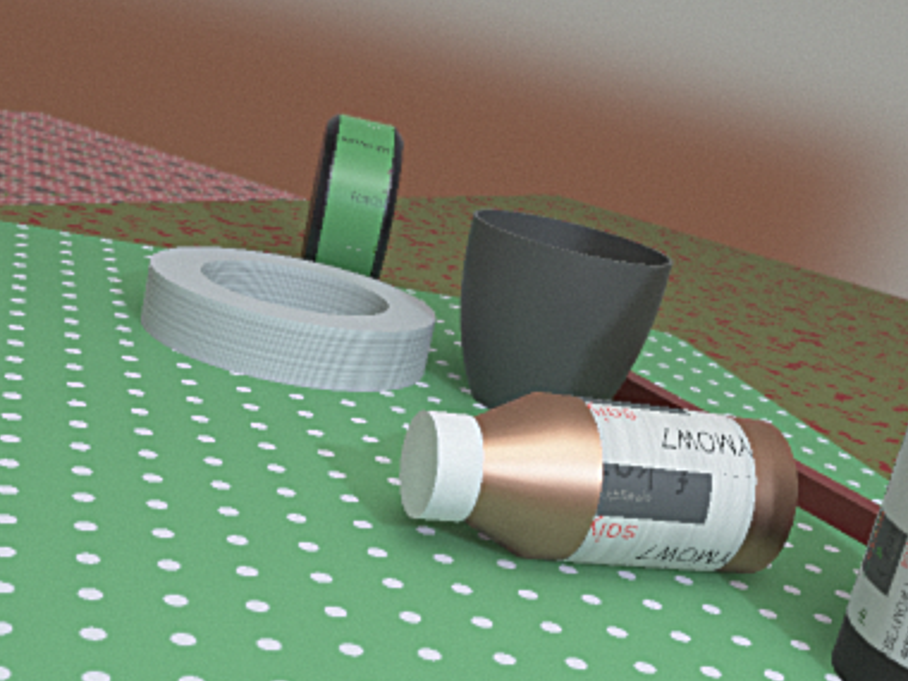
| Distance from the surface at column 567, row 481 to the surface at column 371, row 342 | 6.5 in |
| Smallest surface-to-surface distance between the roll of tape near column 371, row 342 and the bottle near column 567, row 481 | 4.6 in |
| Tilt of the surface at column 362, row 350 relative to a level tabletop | 90 degrees |
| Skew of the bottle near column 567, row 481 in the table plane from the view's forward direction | 68 degrees |
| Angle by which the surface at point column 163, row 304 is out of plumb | 0 degrees |
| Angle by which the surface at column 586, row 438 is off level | 41 degrees |
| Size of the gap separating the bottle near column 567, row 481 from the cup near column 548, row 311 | 3.4 in |
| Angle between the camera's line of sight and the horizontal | 13 degrees |
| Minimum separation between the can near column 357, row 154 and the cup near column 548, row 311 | 2.7 in |
